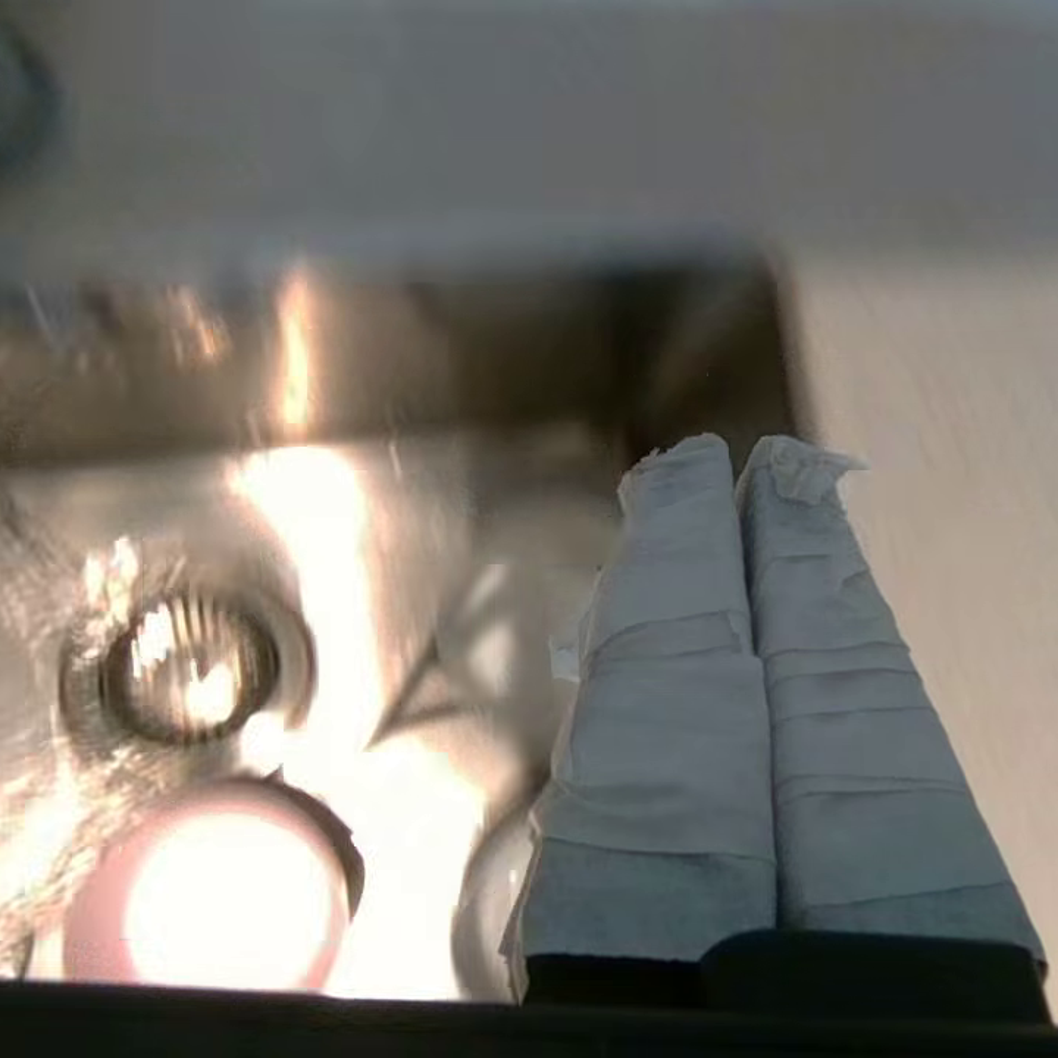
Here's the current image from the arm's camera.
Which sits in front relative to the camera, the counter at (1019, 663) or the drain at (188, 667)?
The counter
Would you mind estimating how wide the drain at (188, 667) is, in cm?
9.0 cm
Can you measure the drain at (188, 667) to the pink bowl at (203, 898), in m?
0.118 m
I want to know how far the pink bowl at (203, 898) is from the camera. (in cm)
48.1 cm
